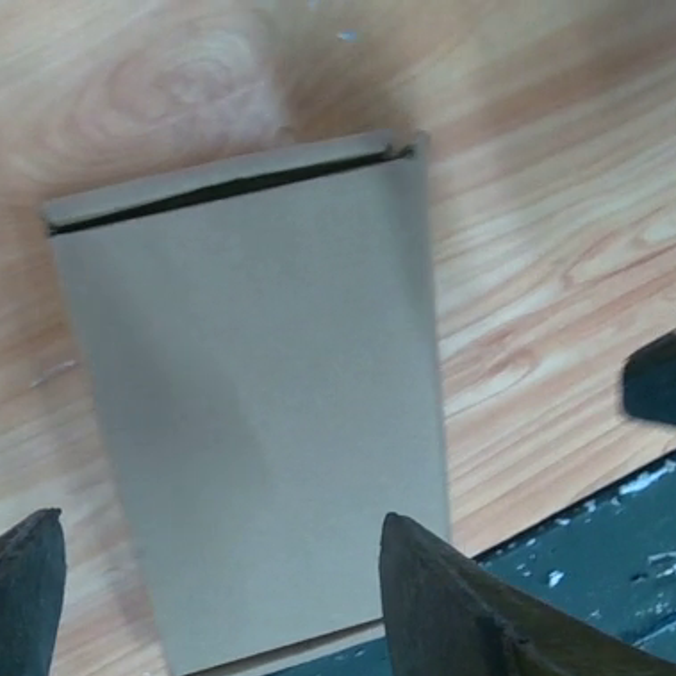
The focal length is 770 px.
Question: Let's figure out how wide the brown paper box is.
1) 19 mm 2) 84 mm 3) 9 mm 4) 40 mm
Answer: 2)

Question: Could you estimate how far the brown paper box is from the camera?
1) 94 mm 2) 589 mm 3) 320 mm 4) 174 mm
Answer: 4)

